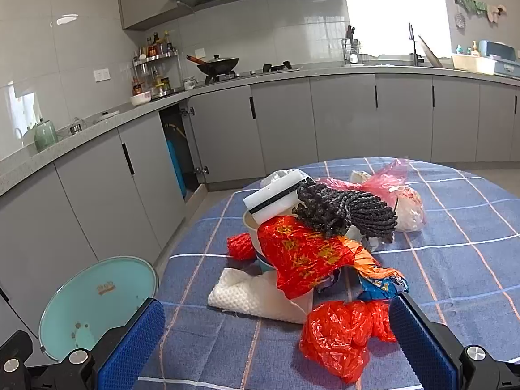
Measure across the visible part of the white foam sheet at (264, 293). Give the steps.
True size ≈ 9.8 cm
Edges: (215, 285), (313, 301)
Size in the image = √((313 - 215)² + (301 - 285)²) = 99 px
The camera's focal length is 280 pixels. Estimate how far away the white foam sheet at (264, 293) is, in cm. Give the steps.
Depth = focal length · true size / size in the image = 280 · 9.8 / 99 = 27.7 cm
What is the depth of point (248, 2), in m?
1.720
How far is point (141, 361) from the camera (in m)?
0.080
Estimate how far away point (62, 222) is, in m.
0.692
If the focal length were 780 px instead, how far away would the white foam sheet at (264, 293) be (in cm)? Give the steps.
Depth = focal length · true size / size in the image = 780 · 9.8 / 99 = 77.2 cm
